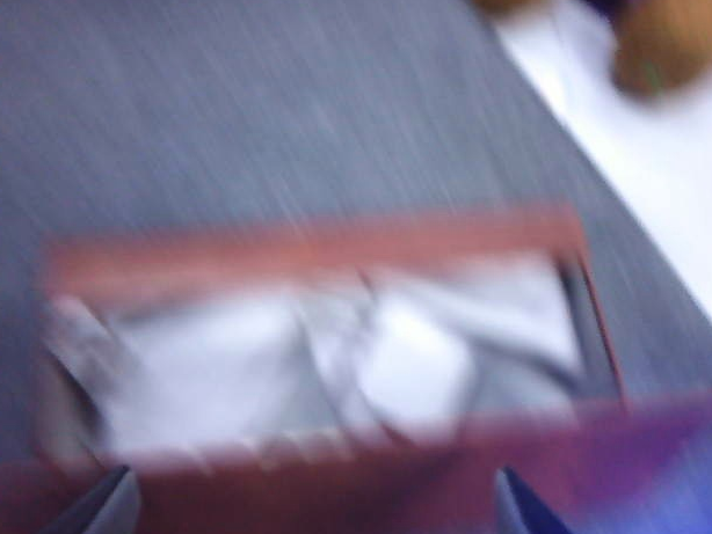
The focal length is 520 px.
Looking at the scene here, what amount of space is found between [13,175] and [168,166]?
0.054 m

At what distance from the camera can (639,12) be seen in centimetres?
28.5

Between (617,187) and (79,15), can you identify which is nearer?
(79,15)

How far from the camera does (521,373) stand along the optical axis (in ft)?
0.600

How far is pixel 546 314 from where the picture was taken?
0.195 metres

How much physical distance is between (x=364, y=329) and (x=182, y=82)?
0.425 ft

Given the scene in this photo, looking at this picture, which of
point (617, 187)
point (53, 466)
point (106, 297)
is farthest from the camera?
point (617, 187)

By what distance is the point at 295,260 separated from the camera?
19.2cm

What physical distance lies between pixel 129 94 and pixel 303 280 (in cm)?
10.8

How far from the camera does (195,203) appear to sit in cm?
19.8

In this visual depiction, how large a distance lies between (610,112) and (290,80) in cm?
17.4

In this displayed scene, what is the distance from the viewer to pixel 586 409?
0.592 ft

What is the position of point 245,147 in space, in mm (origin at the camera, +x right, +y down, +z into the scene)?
(-44, -48, 211)

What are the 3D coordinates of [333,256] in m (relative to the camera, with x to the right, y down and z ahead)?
(-0.008, -0.004, 0.194)

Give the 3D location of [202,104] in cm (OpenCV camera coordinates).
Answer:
(-6.3, -6.7, 21.7)

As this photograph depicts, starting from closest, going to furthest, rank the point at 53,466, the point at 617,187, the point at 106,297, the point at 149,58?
the point at 53,466 → the point at 106,297 → the point at 149,58 → the point at 617,187

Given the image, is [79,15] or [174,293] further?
[79,15]

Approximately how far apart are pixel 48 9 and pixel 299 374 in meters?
0.195

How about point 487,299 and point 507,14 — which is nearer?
point 487,299

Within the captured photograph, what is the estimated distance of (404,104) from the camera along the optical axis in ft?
0.758

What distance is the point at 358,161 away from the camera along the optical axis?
8.43 inches

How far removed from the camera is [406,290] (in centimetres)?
19.2

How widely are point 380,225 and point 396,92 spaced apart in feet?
0.230
